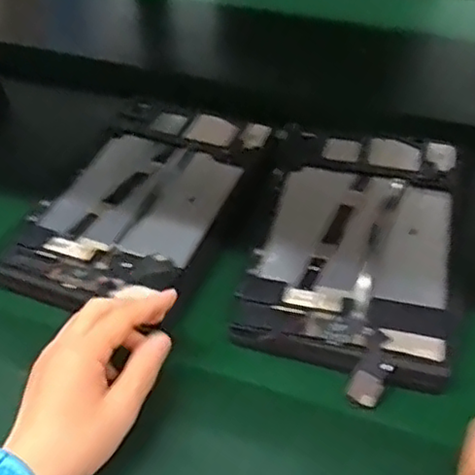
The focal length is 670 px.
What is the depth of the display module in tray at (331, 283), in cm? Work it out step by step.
Edges: (361, 137), (361, 407)
True size ≈ 21.0 cm
Size in the image = 407 - 137 = 270 px
Distance = focal length * true size / size in the image = 670 * 21.0 / 270 = 52.1 cm
